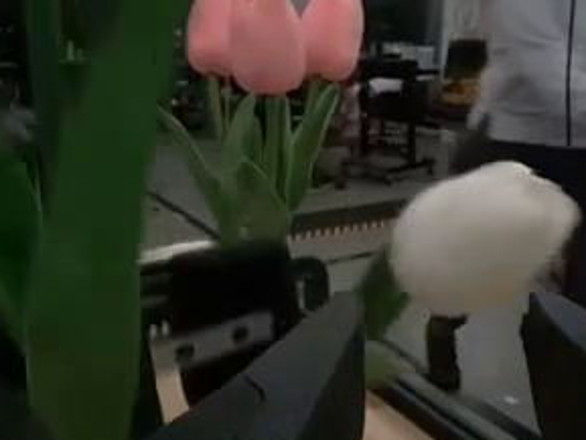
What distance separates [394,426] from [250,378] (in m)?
0.493

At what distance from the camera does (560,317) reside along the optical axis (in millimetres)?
90

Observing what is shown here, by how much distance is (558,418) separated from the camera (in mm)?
86

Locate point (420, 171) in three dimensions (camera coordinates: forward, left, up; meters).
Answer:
(4.891, -0.973, 0.369)

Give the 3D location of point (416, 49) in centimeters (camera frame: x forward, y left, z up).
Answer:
(504.5, -97.4, 133.7)

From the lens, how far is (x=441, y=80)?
509.3cm

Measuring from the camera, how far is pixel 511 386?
2147 millimetres

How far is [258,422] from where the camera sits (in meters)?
0.065

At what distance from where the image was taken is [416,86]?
492.0 cm

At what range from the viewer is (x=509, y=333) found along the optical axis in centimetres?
253.6

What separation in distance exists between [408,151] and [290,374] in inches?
201.25

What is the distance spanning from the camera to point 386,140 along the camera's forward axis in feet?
16.775

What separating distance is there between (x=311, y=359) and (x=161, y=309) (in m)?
0.155

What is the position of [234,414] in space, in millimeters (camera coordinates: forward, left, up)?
(68, 6, -19)

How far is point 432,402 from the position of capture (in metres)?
0.534

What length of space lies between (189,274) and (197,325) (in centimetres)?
1.7
